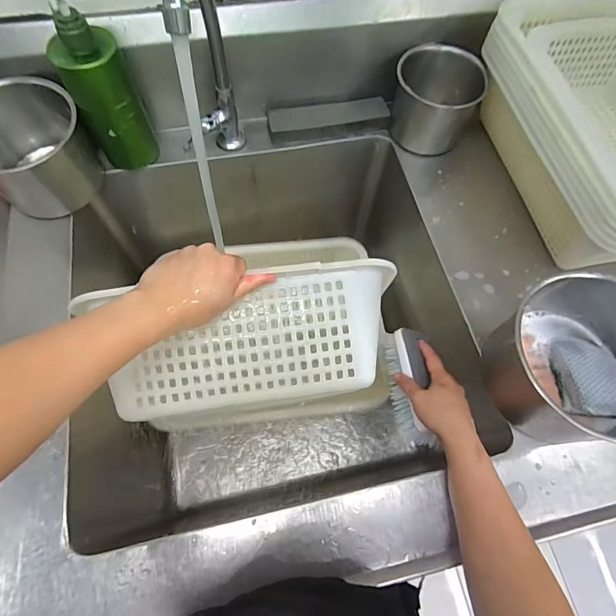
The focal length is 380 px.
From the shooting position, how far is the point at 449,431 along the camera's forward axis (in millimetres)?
426

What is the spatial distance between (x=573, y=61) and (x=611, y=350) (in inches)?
17.63

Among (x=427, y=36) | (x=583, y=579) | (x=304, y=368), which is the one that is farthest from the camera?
(x=583, y=579)

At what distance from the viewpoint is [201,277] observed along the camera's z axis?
1.078 ft

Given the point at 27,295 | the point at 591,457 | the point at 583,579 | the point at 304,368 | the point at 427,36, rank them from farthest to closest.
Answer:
the point at 583,579 → the point at 427,36 → the point at 27,295 → the point at 591,457 → the point at 304,368

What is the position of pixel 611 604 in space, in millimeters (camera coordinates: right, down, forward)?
(995, 972, 1243)

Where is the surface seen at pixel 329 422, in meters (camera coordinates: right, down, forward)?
(0.044, 0.238, 0.787)

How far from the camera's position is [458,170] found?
2.037ft

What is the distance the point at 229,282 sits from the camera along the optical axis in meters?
0.341

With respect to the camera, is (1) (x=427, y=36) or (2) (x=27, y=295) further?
(1) (x=427, y=36)

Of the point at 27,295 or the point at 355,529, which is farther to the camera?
the point at 27,295

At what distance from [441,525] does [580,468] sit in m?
0.178

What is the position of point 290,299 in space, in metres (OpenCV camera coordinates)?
(-0.017, -0.009, 0.378)

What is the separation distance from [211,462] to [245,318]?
50.3 centimetres

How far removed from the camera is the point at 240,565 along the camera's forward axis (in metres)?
0.390

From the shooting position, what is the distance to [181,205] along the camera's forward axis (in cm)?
74.7

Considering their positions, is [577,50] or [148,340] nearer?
[148,340]

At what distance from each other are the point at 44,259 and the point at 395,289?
614 mm

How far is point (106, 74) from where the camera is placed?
18.61 inches

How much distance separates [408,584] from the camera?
420mm

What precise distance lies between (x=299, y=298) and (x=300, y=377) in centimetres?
7.8

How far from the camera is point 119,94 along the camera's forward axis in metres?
0.494

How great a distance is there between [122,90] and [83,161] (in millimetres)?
113
